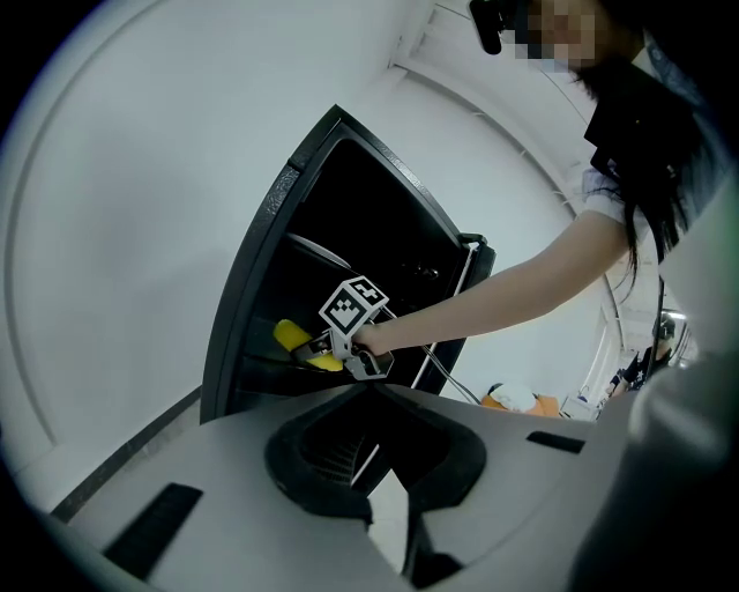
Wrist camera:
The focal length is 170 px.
The distance between the camera and the spot at [297, 174] comes out to 15.7cm.
The image puts the open black fridge near [248, 290] at a depth of 16.0cm.
As the crow flies, the spot at [449, 371] to the open black fridge near [248, 290] is 37.6cm.
